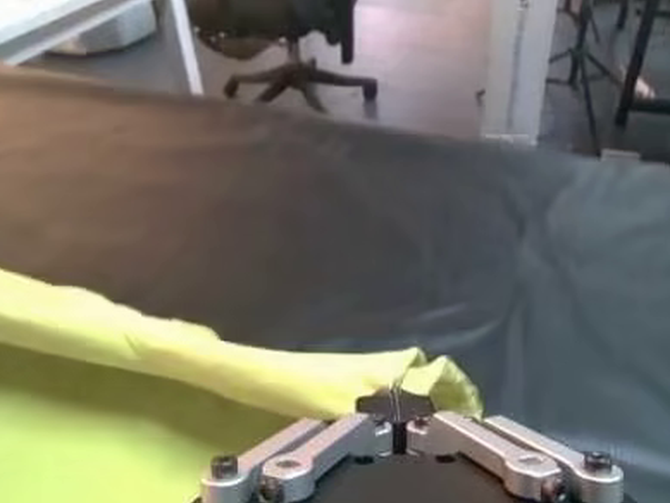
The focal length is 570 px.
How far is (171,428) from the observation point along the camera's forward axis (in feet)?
0.974

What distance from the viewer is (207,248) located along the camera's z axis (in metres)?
0.427

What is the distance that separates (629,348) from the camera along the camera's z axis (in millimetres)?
330

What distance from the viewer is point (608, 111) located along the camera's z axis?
6.933 ft

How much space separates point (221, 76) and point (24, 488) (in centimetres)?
239.5

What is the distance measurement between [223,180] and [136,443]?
0.849ft

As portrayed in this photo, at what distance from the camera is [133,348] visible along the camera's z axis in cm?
28.1

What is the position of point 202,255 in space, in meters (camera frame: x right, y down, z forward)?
(-0.097, 0.003, 0.423)

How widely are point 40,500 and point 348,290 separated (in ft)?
0.685

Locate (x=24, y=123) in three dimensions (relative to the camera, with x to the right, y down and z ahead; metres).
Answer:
(-0.318, -0.132, 0.602)

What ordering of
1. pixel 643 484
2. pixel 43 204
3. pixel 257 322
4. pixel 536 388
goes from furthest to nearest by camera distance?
pixel 43 204, pixel 257 322, pixel 536 388, pixel 643 484

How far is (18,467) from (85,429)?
1.36 inches

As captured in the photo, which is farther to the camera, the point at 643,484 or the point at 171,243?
the point at 171,243

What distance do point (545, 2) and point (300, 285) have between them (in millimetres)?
851

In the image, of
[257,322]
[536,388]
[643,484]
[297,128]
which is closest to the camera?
[643,484]

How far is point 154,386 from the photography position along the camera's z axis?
31.4 cm

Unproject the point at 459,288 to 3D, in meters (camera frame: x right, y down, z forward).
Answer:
(0.084, 0.025, 0.378)

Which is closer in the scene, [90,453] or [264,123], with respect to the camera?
[90,453]

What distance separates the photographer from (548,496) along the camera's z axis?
0.477 feet

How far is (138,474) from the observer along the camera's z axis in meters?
0.287

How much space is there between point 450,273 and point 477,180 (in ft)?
0.387

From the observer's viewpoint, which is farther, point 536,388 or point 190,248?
point 190,248

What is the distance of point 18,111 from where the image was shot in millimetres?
623
